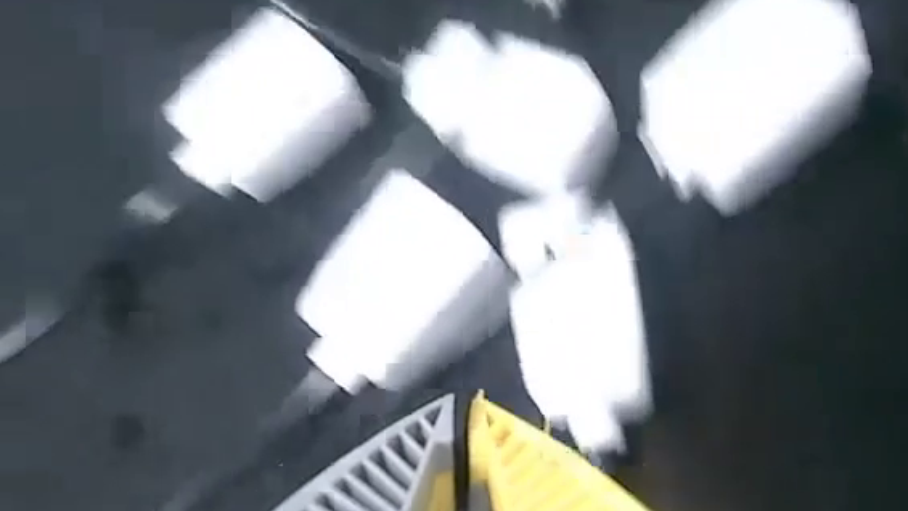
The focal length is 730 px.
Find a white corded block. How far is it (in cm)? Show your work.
Position in the image: (269, 103)
Endpoints: (189, 175), (329, 52)
Apparent size = sqrt((329 - 189)^2 + (175 - 52)^2) = 186 px
Actual size ≈ 5.9 cm
Distance = focal length * actual size / apparent size = 730 * 5.9 / 186 = 23.2 cm
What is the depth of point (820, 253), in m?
0.189
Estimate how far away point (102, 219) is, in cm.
25.7
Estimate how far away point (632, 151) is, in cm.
21.2
